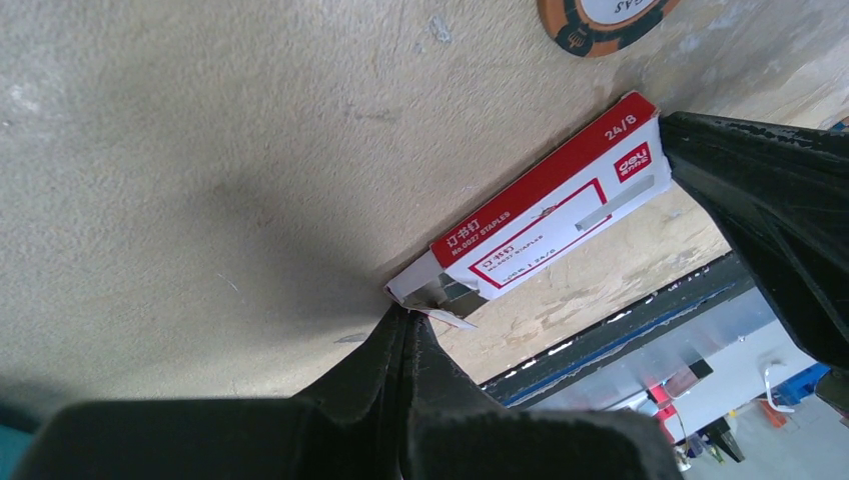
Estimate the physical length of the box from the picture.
8.4 centimeters
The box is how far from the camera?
11.5 centimeters
